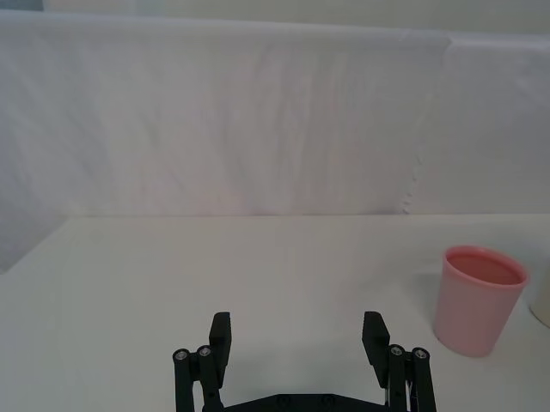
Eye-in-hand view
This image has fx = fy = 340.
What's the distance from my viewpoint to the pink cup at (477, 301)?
about 0.305 m
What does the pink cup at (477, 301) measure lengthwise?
about 0.107 m
